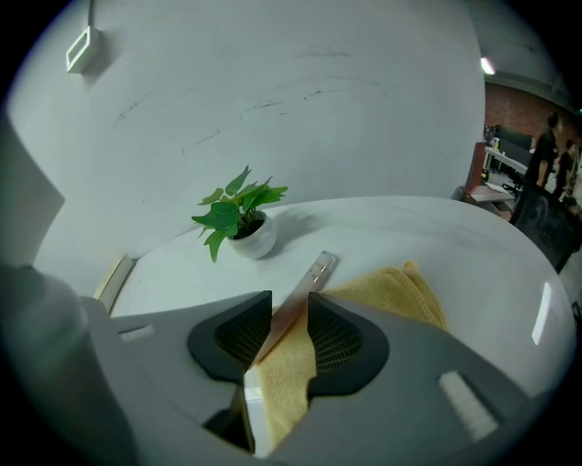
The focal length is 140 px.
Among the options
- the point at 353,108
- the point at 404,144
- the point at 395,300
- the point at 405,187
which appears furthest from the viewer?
the point at 405,187

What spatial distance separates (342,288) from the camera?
0.363 ft

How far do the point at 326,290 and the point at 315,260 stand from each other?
0.04 m

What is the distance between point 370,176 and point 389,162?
8.6 centimetres

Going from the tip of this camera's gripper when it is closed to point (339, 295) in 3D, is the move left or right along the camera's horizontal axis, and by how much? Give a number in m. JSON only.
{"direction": "right", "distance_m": 0.047}

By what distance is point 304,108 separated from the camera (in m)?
0.23

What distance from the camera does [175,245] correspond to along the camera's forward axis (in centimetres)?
27.4

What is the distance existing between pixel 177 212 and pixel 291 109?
1.108 ft

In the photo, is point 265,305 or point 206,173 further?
point 206,173

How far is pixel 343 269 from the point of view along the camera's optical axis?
0.427ft

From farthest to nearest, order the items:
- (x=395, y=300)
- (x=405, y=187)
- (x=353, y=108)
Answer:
(x=405, y=187)
(x=353, y=108)
(x=395, y=300)

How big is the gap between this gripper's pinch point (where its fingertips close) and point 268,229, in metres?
0.07

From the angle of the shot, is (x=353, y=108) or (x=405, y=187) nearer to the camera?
(x=353, y=108)

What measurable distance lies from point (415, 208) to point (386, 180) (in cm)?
27.9

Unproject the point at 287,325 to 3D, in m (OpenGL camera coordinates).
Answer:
(-0.003, -0.080, -0.101)

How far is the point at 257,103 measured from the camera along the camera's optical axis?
0.20 metres

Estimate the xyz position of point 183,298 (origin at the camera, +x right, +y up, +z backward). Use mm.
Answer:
(-154, -99, -153)

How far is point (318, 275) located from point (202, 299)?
14.9cm

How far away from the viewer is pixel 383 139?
0.30 m

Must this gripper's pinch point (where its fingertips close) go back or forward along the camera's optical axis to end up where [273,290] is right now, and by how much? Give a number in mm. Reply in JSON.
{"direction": "forward", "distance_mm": 29}

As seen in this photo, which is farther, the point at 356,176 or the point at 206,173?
the point at 356,176

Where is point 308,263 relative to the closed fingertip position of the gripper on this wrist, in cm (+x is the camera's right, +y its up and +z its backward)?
(2.6, 1.5, -4.3)

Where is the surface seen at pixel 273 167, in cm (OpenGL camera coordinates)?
(-3.9, 13.4, -27.9)

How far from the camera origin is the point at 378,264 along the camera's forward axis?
120mm

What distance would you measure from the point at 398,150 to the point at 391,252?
0.40m

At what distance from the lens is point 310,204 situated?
23.7 centimetres

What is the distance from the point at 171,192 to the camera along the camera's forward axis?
24.3 cm
